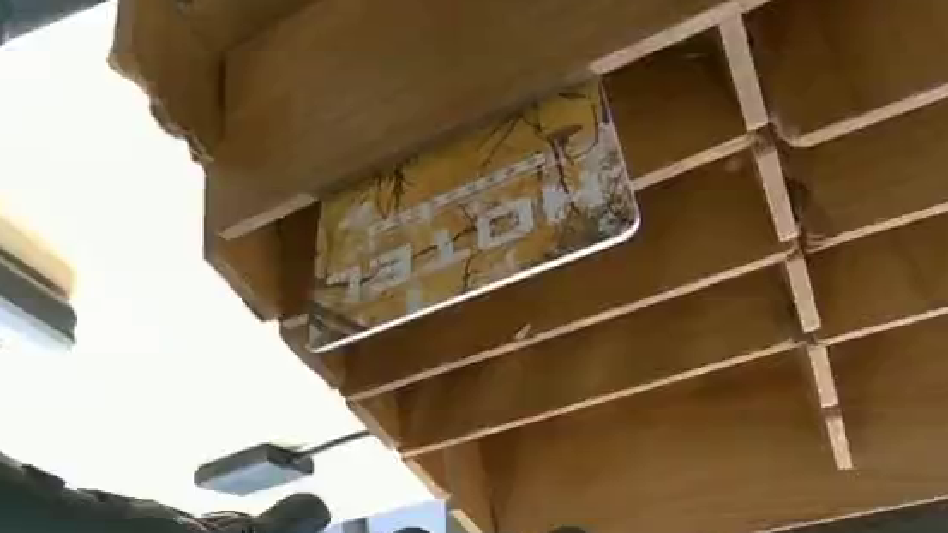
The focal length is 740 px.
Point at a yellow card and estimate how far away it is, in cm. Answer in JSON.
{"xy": [472, 215], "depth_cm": 11.6}
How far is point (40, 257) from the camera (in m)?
0.286
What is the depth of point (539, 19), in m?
0.127
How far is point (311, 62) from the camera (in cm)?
15.4
